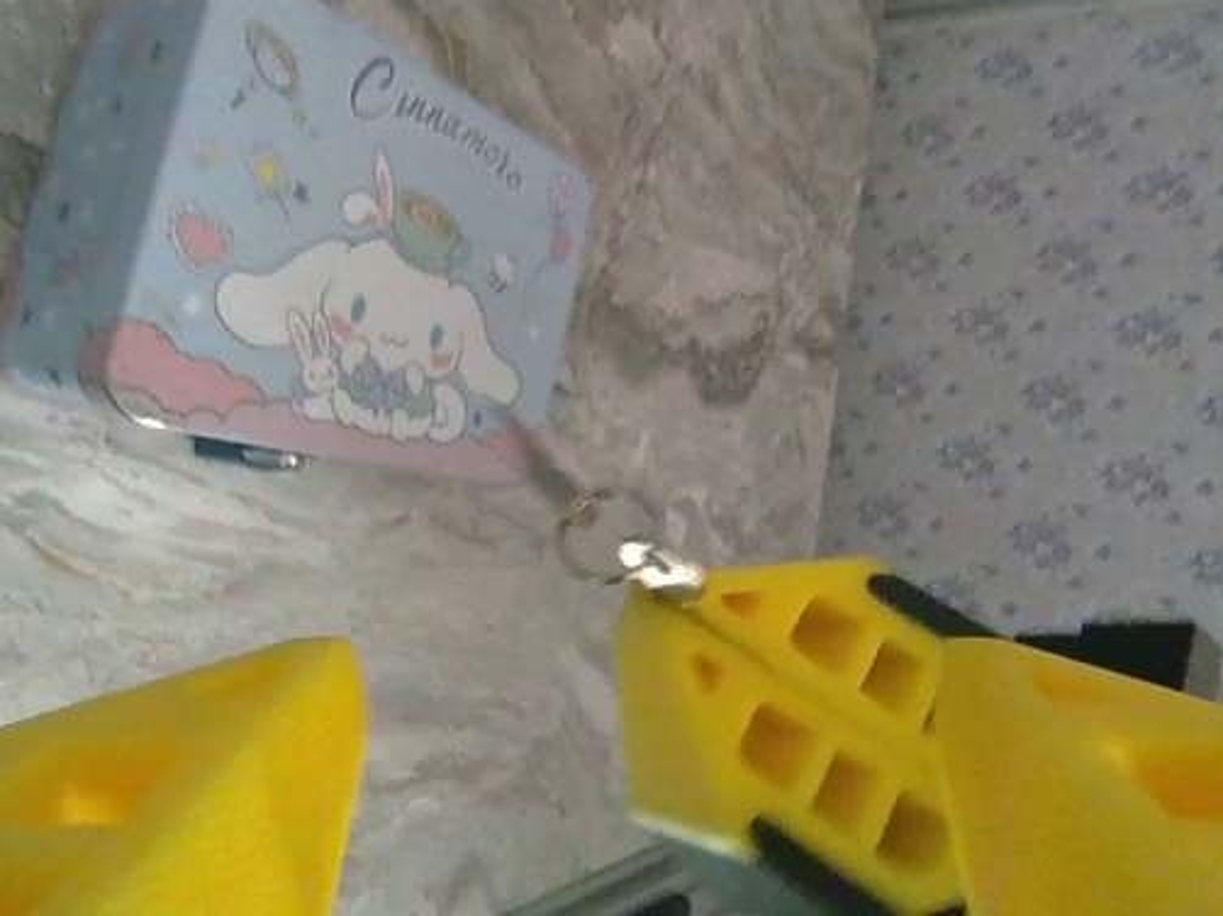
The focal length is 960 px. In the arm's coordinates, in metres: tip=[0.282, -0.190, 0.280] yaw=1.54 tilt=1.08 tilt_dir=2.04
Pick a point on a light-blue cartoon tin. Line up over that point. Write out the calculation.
Light-blue cartoon tin: pixel (310, 213)
Where the gripper would land: left of the picture
Error right in the picture ≈ 0.113 m
Error up in the picture ≈ 0.066 m
Picture right, in the arm's axes = (cos(yaw), sin(yaw)) = (cos(1.54), sin(1.54)) = (0.031, 1.000)
Picture up, in the arm's axes = (-sin(yaw), cos(yaw)) = (-1.000, 0.031)
Move = error right × picture right + error up × picture up = 0.113 × (0.031, 1.000) + 0.066 × (-1.000, 0.031) = (-0.062, 0.115) m
Target = tip + move = (0.282, -0.190) + (-0.062, 0.115) = (0.220, -0.075) m
Distance to move = √((-0.062)² + 0.115²) = 0.131 m
Lined up before the move (within 0.02 m)? 0.131 ≥ 0.02, so no
